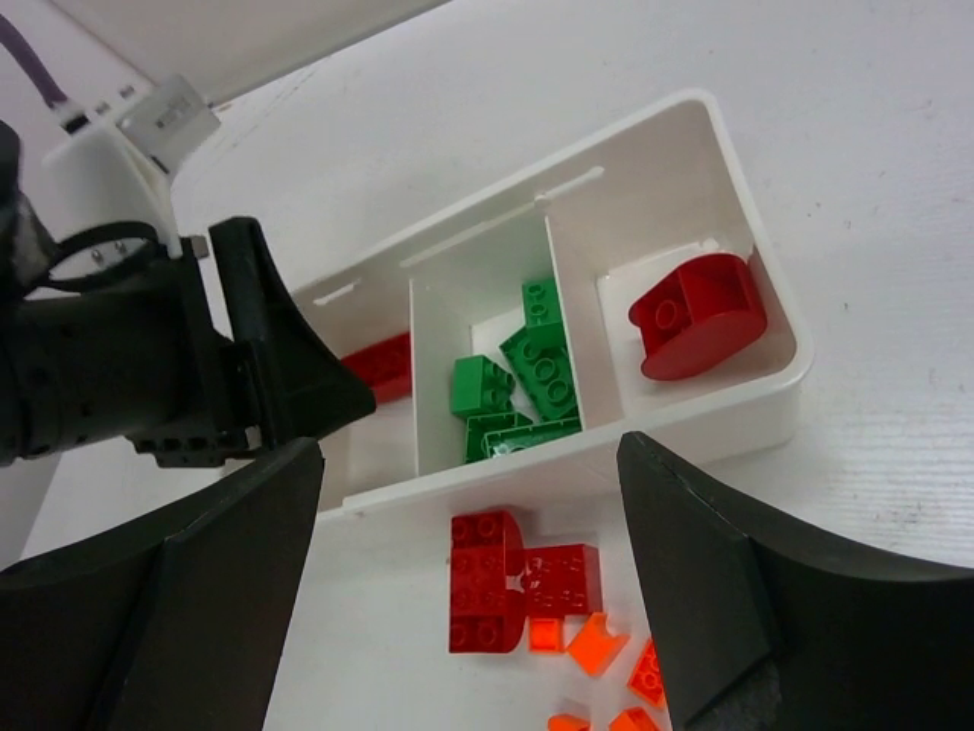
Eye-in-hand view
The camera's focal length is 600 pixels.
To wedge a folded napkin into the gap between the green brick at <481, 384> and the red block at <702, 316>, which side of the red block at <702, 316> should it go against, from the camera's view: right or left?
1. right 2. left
2.
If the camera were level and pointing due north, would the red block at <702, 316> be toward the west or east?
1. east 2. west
1.
